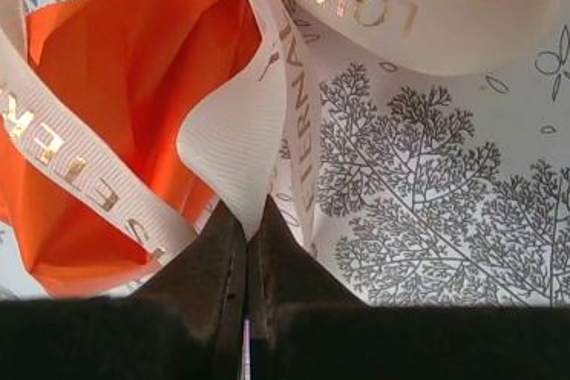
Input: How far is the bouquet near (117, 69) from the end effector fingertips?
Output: Close to 48mm.
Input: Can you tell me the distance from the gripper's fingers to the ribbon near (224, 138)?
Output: Close to 37mm.
